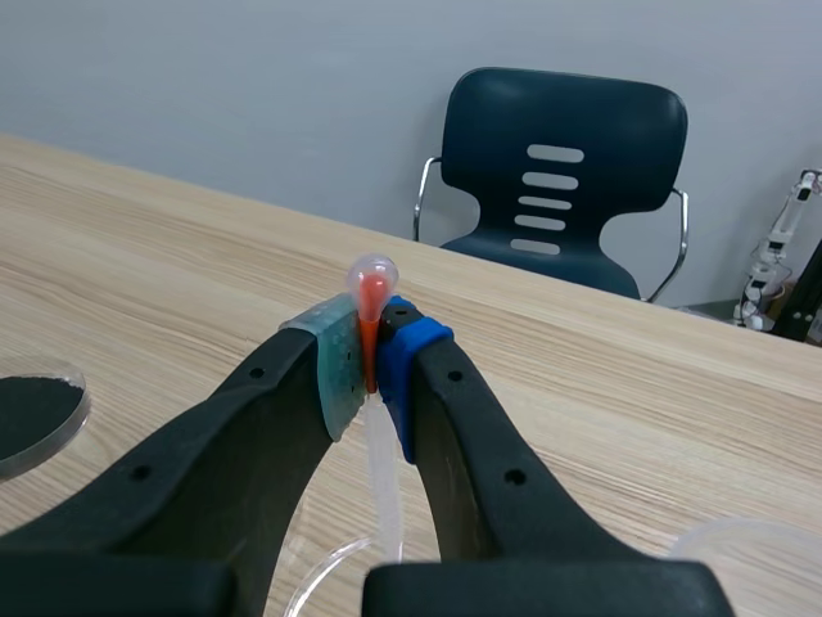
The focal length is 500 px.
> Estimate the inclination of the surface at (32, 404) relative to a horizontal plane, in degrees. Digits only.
3
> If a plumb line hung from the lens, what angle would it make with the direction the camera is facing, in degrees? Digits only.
55
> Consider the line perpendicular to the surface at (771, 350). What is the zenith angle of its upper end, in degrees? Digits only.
0
